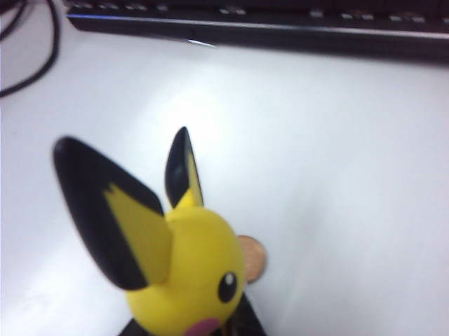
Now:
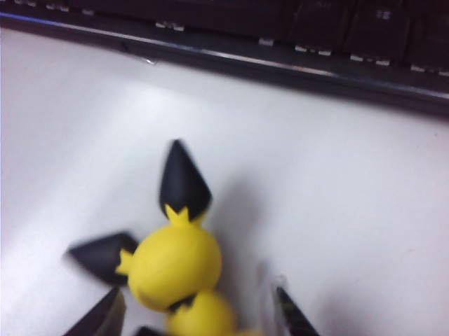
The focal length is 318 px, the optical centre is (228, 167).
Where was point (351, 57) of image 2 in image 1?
[392, 19]
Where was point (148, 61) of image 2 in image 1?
[210, 46]
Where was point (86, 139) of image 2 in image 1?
[163, 106]
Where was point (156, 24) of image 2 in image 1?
[221, 10]
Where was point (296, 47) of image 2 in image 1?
[343, 15]
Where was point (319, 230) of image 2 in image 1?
[376, 159]
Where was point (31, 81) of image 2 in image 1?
[112, 68]
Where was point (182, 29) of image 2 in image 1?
[244, 12]
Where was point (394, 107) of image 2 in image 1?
[432, 63]
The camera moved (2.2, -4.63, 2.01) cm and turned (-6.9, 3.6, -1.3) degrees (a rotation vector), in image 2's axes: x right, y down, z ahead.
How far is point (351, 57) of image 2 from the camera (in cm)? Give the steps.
Match in image 1: (392, 19)
Lens distortion: small
Corrected for the turn = (392, 19) rotated by (6.9, -3.6, 1.3) degrees = (381, -21)
Parallax in y = -21 − 57 = -78 px
Pixels from centre = -21 − 167 = -188 px
Depth = (focal length × move down − pixels from centre × move ahead) / parallax = (318 × (-4.63) − (-188) × 2.01) / (-78) = (-1472.34 − (-377.88)) / (-78) = -1094.46 / (-78) = 14.0 cm
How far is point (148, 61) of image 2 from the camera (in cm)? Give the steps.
Match in image 1: (210, 46)
Lens distortion: small
Corrected for the turn = (210, 46) rotated by (6.9, -3.6, 1.3) degrees = (192, -2)
Parallax in y = -2 − 61 = -63 px
Pixels from centre = -2 − 167 = -169 px
Depth = (focal length × move down − pixels from centre × move ahead) / parallax = (318 × (-4.63) − (-169) × 2.01) / (-63) = (-1472.34 − (-339.69)) / (-63) = -1132.65 / (-63) = 18.0 cm
